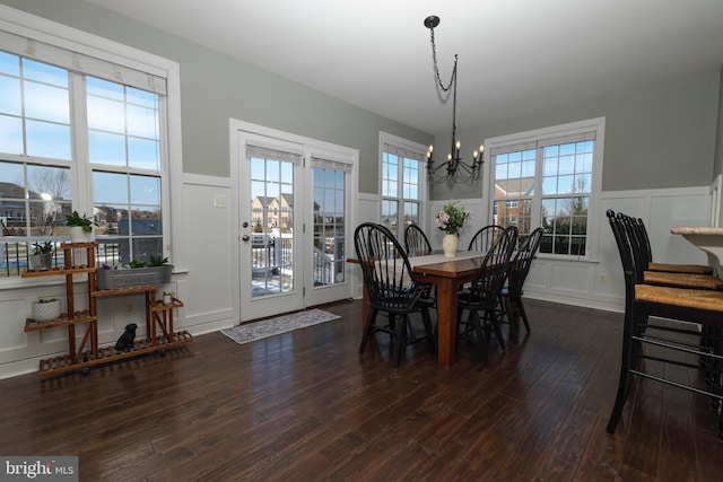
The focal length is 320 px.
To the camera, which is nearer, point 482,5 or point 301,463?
point 301,463

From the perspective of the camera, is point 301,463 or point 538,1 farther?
point 538,1

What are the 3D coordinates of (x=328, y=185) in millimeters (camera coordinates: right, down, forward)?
(-440, -731, 4176)

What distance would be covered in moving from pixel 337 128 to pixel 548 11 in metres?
2.50

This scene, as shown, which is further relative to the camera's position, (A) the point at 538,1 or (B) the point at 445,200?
(B) the point at 445,200

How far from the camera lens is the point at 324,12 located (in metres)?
2.50

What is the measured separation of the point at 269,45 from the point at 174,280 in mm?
2360

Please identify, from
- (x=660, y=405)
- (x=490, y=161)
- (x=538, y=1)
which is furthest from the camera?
(x=490, y=161)

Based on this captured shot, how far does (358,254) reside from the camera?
2.44 m

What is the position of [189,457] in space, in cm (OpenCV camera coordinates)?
(-80, 101, 147)

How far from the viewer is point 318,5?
2.41 m

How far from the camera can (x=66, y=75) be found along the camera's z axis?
94.1 inches

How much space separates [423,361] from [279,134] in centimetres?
280

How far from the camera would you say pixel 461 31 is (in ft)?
8.87

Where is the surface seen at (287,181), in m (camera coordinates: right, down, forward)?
(-0.88, -0.71, 3.74)

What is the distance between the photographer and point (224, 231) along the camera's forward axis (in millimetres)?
3219

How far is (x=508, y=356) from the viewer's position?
2.65 meters

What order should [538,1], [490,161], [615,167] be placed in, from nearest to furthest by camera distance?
[538,1]
[615,167]
[490,161]

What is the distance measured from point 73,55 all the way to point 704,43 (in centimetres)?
525

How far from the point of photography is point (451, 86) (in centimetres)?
379

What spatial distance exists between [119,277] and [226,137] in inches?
63.1

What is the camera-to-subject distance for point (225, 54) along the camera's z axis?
313 cm

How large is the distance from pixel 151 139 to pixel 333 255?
7.83 ft
